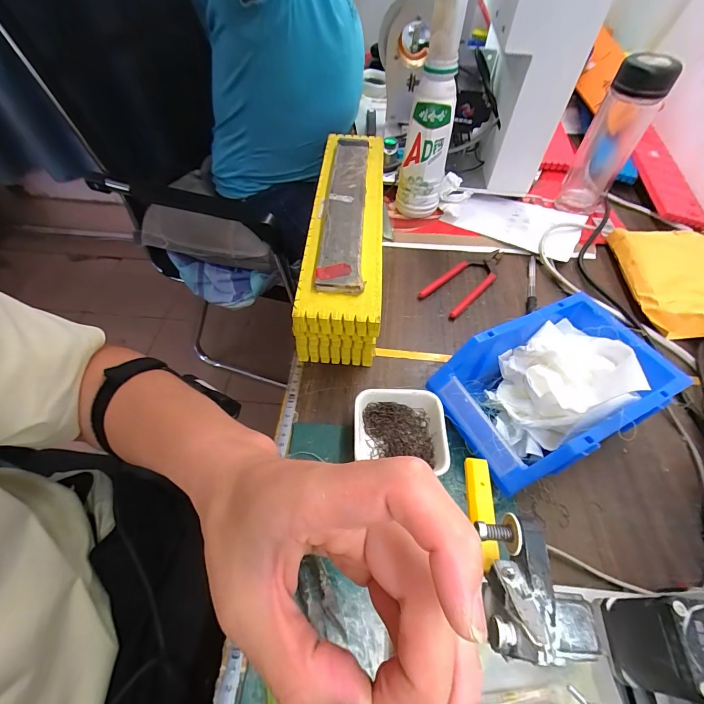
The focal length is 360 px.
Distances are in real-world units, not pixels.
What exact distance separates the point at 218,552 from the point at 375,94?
3.122 feet

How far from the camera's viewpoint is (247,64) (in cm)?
53.2

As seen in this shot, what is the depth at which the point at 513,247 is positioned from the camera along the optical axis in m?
0.52

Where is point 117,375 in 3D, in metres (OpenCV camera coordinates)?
(-0.189, 0.019, 0.287)

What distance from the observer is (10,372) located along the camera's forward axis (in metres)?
0.22

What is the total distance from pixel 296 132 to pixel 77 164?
0.92 m

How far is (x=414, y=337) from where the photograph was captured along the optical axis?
0.42 m

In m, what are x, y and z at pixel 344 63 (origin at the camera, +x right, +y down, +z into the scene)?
(-0.013, -0.493, 0.611)

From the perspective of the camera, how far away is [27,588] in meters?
0.24

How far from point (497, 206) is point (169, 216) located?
1.940 feet

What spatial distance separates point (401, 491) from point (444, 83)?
486mm

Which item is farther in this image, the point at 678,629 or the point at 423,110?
the point at 423,110

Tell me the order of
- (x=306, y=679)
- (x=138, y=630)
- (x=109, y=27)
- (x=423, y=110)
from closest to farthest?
(x=306, y=679)
(x=138, y=630)
(x=423, y=110)
(x=109, y=27)

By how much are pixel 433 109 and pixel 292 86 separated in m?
0.26

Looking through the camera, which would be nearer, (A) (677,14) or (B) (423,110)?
(B) (423,110)

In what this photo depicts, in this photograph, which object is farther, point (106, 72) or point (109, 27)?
point (106, 72)

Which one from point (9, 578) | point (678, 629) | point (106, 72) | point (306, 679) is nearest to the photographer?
point (306, 679)

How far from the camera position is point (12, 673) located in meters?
0.22

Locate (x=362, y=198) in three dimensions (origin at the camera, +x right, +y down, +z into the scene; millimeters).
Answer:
(12, -177, 413)

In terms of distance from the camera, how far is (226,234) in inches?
27.17

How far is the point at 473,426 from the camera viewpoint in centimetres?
31.1

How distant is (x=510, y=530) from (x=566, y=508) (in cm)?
17.5

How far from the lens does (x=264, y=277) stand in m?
0.75
